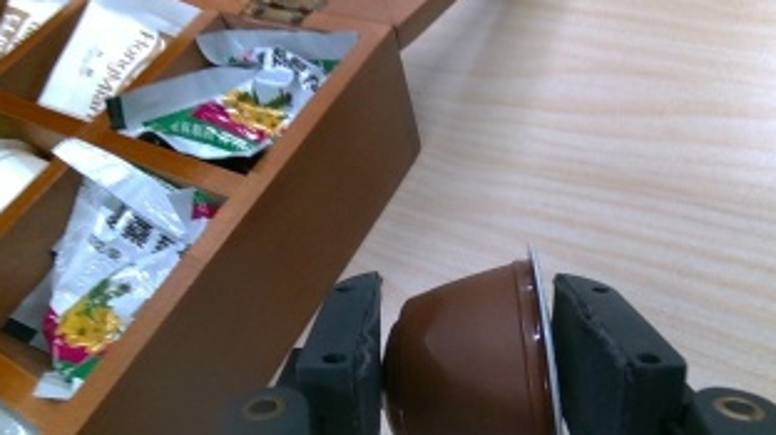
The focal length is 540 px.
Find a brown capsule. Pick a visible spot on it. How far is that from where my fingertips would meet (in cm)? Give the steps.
Where the fingertips would meet: at (462, 317), depth ≈ 11.2 cm
Brown capsule: at (471, 376), depth ≈ 8.9 cm
Forward = object depth - fingertip depth = 8.9 - 11.2 = -2.3 cm
Right of the fingertips ≈ 0.0 cm
Down from the fingertips ≈ 0.9 cm
Straight-line distance = sqrt(forward^2 + right^2 + down^2) = sqrt((-2.3)^2 + 0.0^2 + 0.9^2) = 2.5 cm
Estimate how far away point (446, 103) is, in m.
0.210
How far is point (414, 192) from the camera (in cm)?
19.0
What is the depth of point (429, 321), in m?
0.097
